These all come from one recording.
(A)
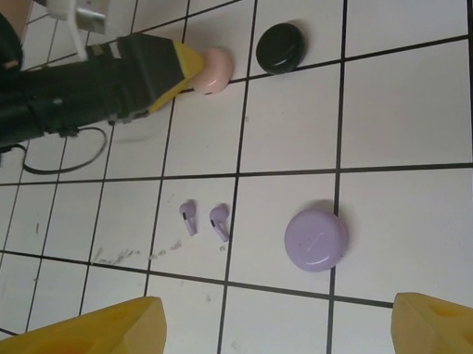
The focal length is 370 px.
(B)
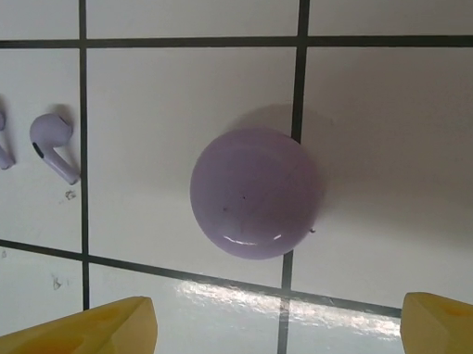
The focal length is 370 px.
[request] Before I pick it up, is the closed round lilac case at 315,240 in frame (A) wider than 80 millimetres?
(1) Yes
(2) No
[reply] 2
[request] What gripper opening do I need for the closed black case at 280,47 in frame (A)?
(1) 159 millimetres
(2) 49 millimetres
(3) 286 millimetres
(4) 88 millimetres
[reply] 2
